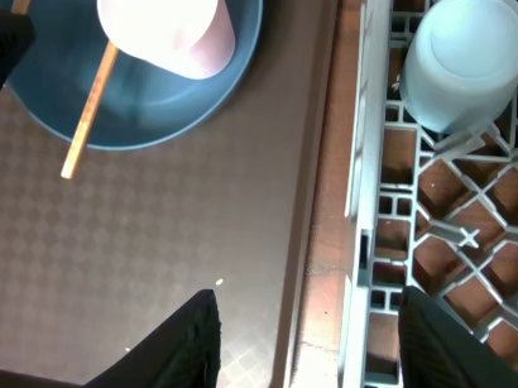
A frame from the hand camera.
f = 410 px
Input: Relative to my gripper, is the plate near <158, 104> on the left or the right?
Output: left
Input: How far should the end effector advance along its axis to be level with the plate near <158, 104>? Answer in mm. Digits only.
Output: 250
